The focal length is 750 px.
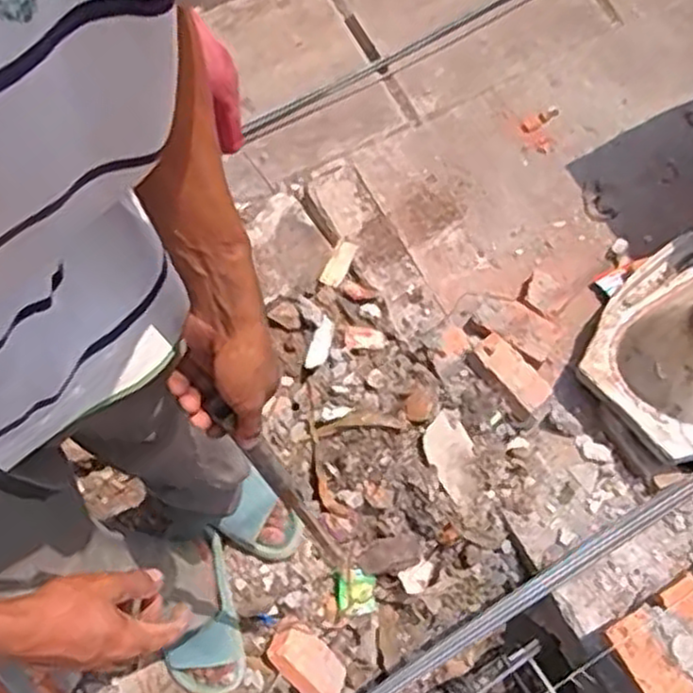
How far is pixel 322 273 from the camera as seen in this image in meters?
1.54

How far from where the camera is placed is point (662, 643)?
1135 mm

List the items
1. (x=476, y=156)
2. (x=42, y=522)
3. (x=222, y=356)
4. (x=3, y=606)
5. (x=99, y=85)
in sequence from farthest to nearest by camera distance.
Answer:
(x=476, y=156)
(x=42, y=522)
(x=222, y=356)
(x=3, y=606)
(x=99, y=85)

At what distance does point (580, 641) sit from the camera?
120.7 centimetres

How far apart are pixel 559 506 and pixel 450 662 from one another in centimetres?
38.2

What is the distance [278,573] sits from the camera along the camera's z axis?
50.60 inches

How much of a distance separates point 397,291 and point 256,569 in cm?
60.4

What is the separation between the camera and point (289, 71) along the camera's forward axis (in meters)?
1.91

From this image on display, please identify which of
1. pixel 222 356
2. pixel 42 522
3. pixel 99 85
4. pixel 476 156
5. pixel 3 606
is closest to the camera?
pixel 99 85

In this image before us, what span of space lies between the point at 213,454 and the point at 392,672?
762 millimetres

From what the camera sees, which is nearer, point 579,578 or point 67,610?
point 67,610

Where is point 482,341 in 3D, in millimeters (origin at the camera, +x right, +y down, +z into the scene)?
(252, -6, 1389)

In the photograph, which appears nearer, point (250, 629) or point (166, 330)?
point (166, 330)

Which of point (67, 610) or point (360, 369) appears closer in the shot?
point (67, 610)

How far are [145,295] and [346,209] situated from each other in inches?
40.82

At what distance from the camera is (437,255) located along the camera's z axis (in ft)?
5.03

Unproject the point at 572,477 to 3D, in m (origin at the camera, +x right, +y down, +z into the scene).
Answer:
(0.411, 0.238, 1.329)

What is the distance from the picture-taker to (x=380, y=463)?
1275mm

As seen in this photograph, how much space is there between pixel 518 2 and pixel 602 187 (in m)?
0.70

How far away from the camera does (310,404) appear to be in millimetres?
1358

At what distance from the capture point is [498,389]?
4.452ft

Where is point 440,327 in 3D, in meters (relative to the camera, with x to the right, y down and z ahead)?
(0.182, -0.033, 1.451)

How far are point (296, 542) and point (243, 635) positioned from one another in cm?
18.3
